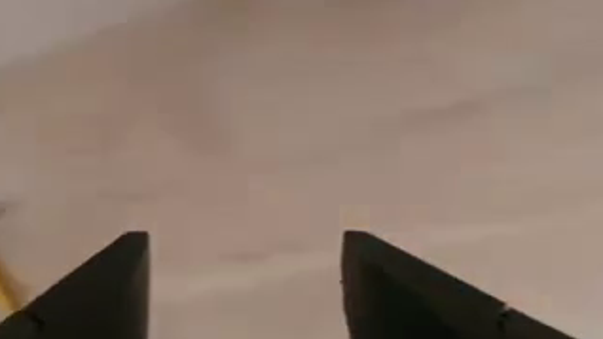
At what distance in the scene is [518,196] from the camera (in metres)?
0.187

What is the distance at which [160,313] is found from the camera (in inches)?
8.46

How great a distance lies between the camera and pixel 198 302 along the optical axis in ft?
0.693

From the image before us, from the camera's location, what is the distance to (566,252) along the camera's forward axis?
0.198 meters

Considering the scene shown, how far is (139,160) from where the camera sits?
0.178 meters

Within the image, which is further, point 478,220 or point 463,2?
point 478,220

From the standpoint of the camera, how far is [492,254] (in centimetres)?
19.9

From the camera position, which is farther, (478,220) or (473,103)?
(478,220)

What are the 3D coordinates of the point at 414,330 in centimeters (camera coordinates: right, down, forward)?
(1.4, 2.0, 8.2)

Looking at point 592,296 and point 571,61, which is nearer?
point 571,61

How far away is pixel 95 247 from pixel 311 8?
0.106m

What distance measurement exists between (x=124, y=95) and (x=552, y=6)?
0.360 feet

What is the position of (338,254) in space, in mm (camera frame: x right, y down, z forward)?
(11, 27, 199)

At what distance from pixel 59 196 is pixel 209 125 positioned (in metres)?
0.056

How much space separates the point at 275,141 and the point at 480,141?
5.5 cm

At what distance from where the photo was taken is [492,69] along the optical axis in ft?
0.539

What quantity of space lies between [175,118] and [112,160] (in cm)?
2.5

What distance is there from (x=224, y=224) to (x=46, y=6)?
0.084 metres

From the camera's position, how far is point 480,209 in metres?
0.189

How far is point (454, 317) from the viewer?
0.248 ft

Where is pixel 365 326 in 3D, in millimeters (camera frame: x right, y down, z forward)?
(9, 24, 97)

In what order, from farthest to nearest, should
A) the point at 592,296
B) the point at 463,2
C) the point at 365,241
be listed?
the point at 592,296 → the point at 463,2 → the point at 365,241

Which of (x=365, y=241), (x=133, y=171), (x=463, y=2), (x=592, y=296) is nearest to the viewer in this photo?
(x=365, y=241)
